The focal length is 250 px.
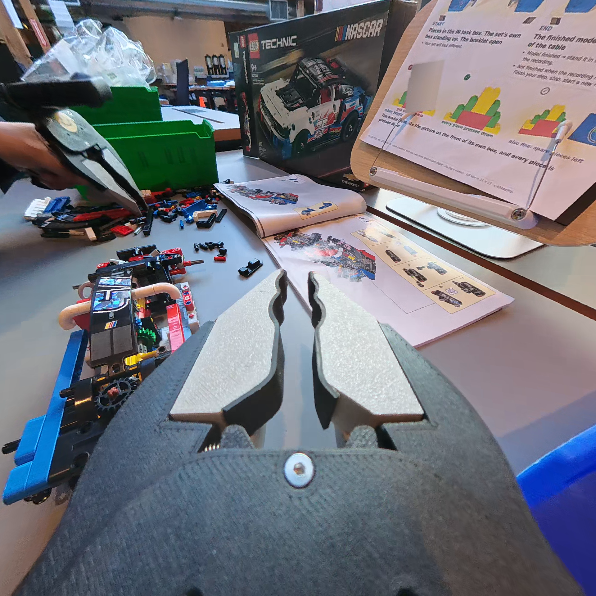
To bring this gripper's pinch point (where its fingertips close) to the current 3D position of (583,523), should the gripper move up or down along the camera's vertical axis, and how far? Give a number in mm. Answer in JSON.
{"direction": "down", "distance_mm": 133}

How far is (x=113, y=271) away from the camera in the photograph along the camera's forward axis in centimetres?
19.8

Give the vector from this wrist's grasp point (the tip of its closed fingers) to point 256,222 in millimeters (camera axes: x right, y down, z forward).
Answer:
(-58, -94, 205)

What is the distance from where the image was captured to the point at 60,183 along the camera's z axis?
38.0 cm

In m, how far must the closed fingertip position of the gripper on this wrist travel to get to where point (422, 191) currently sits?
0.267

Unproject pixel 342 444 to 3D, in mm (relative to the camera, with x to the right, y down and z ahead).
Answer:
(29, 95, 161)

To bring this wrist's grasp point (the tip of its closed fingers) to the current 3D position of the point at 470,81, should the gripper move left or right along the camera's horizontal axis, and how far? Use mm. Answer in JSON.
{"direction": "right", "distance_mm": 206}

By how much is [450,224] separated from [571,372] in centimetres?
26.6

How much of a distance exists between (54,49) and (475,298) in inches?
40.02

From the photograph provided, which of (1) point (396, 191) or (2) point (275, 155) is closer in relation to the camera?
(1) point (396, 191)

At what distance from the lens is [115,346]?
5.94 inches

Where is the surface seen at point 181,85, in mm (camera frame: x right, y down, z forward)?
(-1253, -2290, 2695)

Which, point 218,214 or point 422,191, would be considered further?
point 218,214

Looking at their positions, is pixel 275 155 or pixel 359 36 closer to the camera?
pixel 359 36

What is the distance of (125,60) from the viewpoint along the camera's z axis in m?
0.645

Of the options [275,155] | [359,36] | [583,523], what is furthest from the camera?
[275,155]

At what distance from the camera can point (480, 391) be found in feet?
0.625

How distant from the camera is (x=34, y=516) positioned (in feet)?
0.455

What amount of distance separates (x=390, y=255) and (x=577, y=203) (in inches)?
6.80

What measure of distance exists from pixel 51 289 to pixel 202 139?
0.378m

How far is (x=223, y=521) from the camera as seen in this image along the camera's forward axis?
0.043 meters

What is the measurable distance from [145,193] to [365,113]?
1.413ft

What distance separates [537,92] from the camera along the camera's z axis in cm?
25.7

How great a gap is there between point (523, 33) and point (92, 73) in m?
0.880

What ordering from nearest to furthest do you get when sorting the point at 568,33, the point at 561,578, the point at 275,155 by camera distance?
the point at 561,578 → the point at 568,33 → the point at 275,155

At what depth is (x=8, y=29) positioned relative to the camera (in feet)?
10.310

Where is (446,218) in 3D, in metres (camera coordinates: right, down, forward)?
(0.240, -0.130, 0.405)
